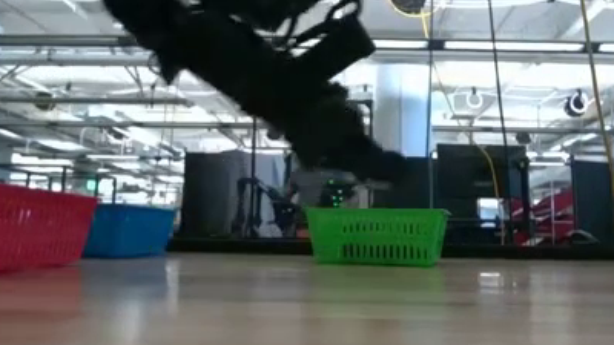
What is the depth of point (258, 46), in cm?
38.9
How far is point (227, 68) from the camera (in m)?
0.382
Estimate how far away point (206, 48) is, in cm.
37.8
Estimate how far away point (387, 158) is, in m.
0.415
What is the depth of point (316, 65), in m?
0.384
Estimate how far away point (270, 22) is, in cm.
42.0
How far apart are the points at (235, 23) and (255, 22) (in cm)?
2.0
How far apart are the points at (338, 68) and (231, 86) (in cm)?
8.4
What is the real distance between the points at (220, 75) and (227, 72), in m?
0.007
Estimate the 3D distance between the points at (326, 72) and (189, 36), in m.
0.106
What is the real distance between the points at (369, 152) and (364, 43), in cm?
8.7
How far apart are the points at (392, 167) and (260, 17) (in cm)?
16.2
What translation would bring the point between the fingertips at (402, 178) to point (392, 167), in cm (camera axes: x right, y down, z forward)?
-1.0, -0.9, -1.1
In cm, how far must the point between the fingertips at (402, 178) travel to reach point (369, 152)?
4.2
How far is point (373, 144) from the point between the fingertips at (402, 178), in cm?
4.5
